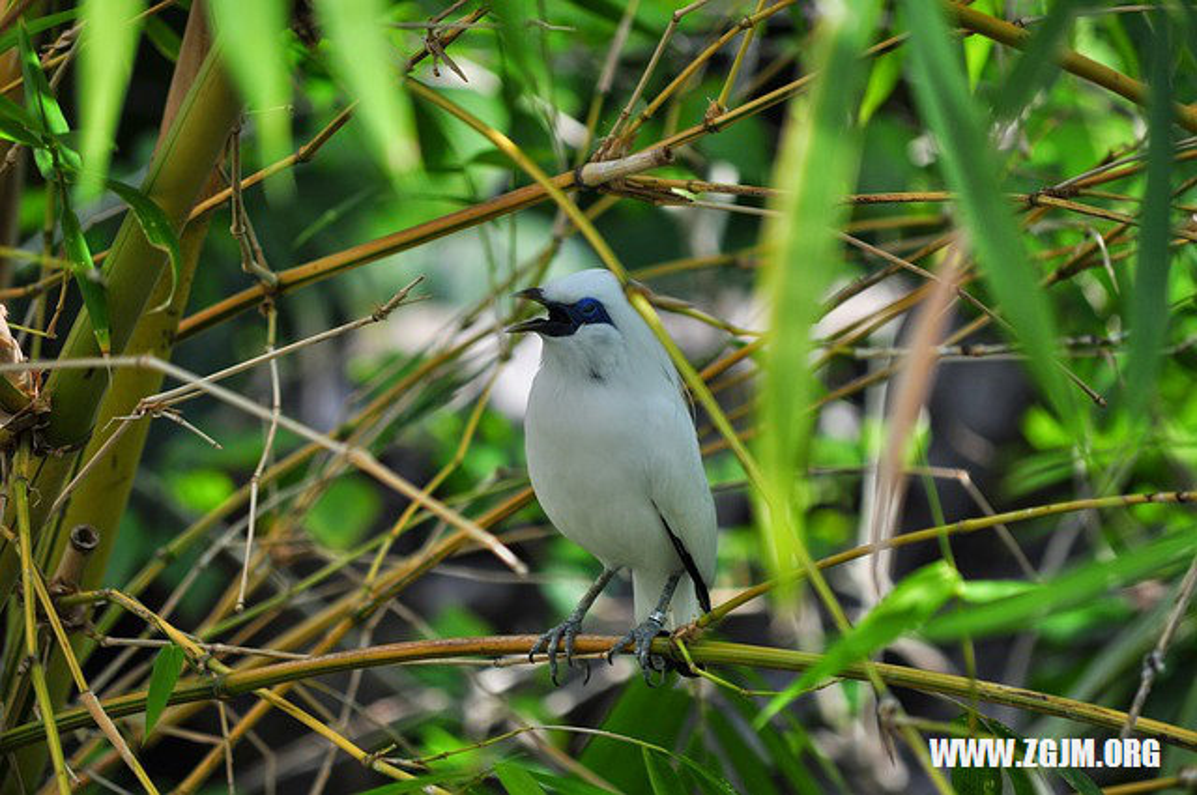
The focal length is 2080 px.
Quick check: width of the white bird? Reply in plain English. The white bird: about 3.4 inches.
As seen in the photo, which lies farther from the camera: the white bird or the green bamboo leaf near x=1153, y=231? Reply in plain English. The white bird.
